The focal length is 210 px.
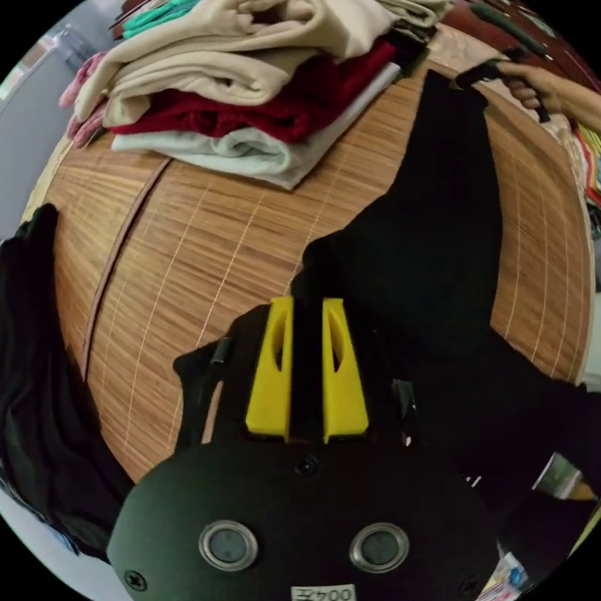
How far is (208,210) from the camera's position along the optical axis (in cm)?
20.9

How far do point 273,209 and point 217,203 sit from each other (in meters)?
0.07

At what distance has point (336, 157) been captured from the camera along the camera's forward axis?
8.05 inches

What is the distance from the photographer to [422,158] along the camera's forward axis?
0.20 metres

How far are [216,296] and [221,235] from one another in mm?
64

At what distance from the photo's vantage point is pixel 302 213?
20.2 centimetres

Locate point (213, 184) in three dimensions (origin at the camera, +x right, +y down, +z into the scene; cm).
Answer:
(-10.2, -13.5, 21.1)

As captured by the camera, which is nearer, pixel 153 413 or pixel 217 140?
pixel 217 140

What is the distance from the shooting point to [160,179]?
0.22 m

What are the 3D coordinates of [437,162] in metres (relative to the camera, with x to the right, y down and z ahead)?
(0.173, -0.176, 0.198)

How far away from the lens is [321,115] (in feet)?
0.40

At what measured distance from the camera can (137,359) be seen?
8.10 inches

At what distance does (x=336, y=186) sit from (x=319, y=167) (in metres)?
0.03

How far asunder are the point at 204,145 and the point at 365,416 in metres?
0.26

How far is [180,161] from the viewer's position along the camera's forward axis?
0.711ft

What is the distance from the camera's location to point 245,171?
0.17 m

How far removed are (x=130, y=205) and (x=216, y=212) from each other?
15.1 centimetres

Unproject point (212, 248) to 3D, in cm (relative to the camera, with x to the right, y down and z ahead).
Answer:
(-9.3, -5.5, 20.6)

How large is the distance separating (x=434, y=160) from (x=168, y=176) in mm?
346

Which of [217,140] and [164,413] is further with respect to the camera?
[164,413]

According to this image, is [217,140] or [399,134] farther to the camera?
[399,134]
